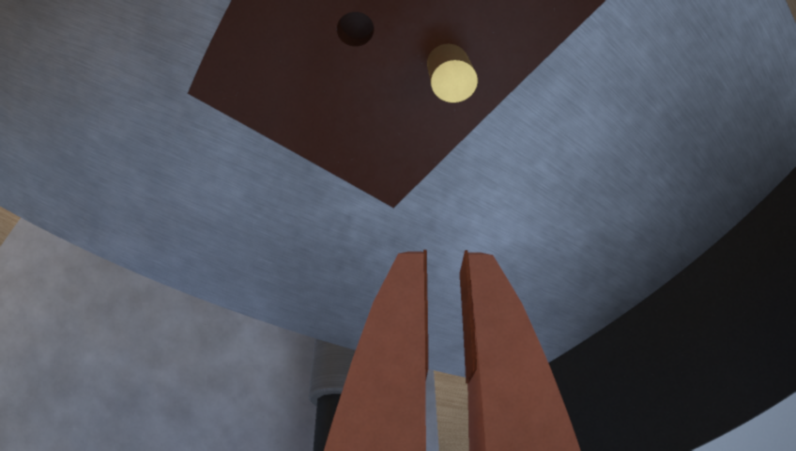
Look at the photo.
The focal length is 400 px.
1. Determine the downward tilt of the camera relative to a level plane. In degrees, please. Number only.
46
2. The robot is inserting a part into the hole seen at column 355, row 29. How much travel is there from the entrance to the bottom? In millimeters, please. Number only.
15
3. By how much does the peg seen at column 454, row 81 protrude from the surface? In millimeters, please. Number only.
24
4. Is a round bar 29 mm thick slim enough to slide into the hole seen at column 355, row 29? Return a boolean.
False
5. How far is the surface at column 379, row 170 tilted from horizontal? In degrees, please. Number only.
0
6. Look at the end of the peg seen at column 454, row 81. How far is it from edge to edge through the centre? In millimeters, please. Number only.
21
